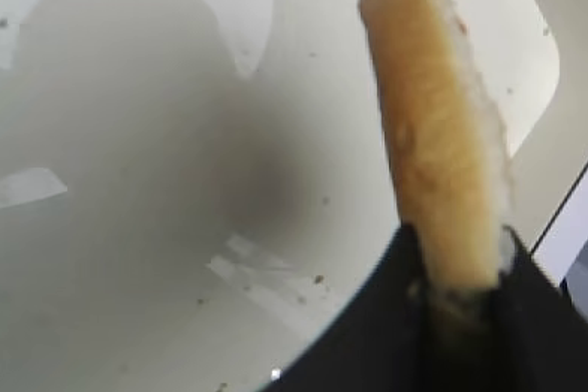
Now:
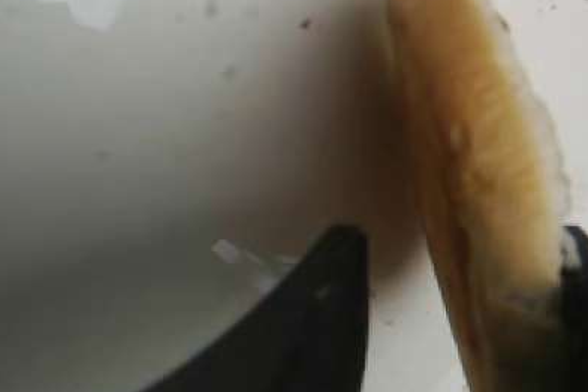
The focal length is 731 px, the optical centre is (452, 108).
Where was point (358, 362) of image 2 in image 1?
on the gripper
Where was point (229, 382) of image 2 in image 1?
on the gripper
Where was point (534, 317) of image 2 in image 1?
moved
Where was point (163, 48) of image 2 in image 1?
out of view
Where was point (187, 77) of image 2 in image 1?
out of view
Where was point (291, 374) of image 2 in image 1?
on the gripper
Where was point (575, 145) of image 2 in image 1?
hidden
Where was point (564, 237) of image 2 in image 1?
on the gripper
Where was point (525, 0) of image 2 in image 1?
out of view
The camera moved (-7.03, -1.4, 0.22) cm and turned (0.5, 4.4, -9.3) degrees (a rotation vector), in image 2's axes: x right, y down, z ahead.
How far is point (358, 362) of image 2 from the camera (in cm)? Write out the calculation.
In image 1: it moves with the camera, so can't triangulate
Estimated depth ≈ 11.2 cm
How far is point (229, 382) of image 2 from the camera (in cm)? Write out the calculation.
In image 1: it moves with the camera, so can't triangulate
Estimated depth ≈ 7.3 cm
